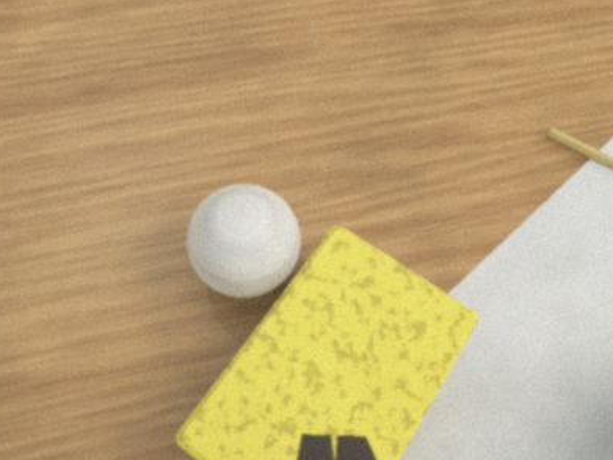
<question>Has the ball at [243, 240] got more than 260 mm of space between it and the camera? (Y/N)</question>
<answer>N</answer>
<question>Has the sponge at [330, 368] got more than 440 mm of space between it and the camera? (Y/N)</question>
<answer>N</answer>
<question>Has the spot at [610, 343] got more than 100 mm of space between it and the camera? (Y/N)</question>
<answer>Y</answer>
<question>Has the spot at [149, 405] got more than 90 mm of space between it and the camera? (Y/N)</question>
<answer>Y</answer>
